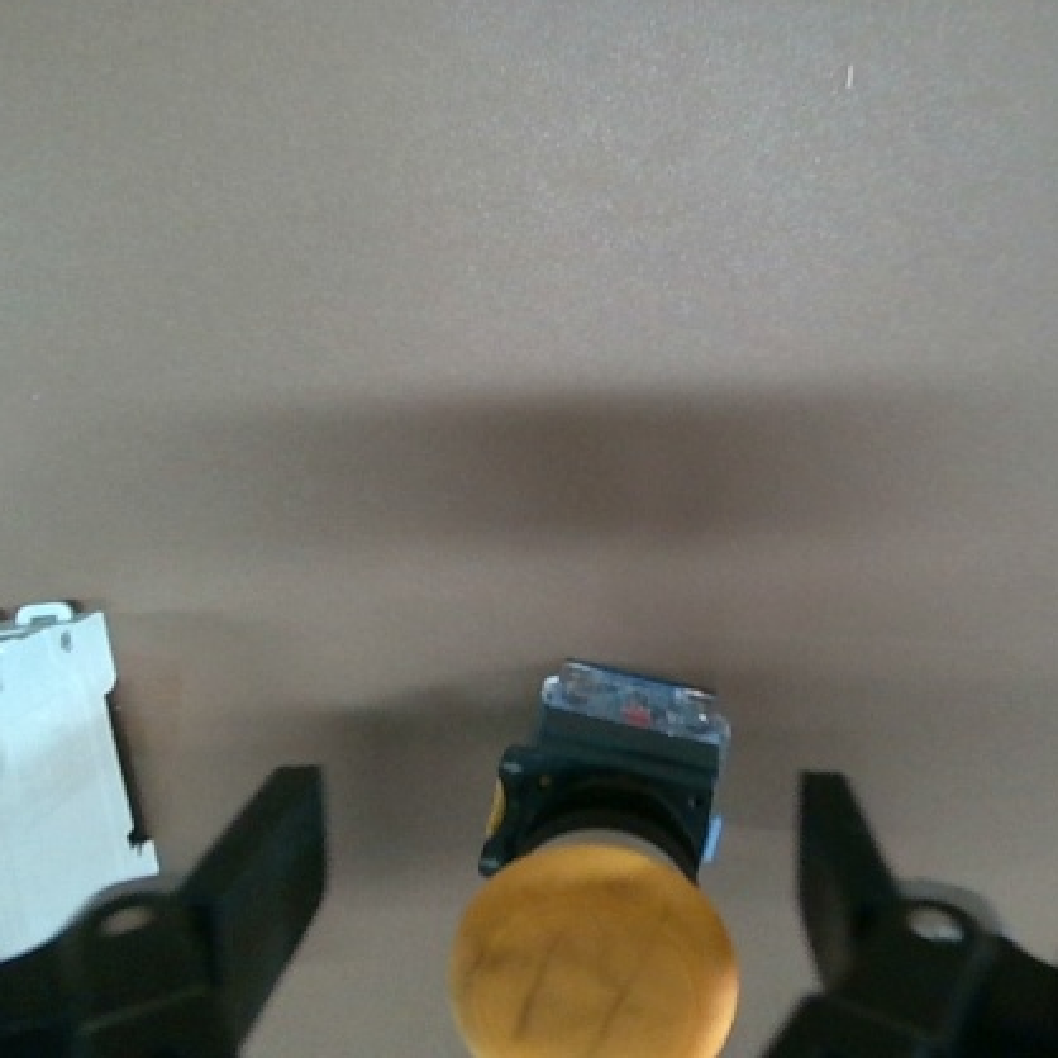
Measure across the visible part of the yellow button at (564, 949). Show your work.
Actual size: about 3.7 cm
Edges: (451, 949), (732, 949)
Apparent size = 732 - 451 = 281 px
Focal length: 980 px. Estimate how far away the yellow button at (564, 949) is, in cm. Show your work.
Depth = focal length * actual size / apparent size = 980 * 3.7 / 281 = 12.9 cm
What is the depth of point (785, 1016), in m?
0.21
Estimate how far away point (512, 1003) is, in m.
0.13
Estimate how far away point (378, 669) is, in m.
0.20
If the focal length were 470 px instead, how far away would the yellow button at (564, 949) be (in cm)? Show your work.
Depth = focal length * actual size / apparent size = 470 * 3.7 / 281 = 6.2 cm
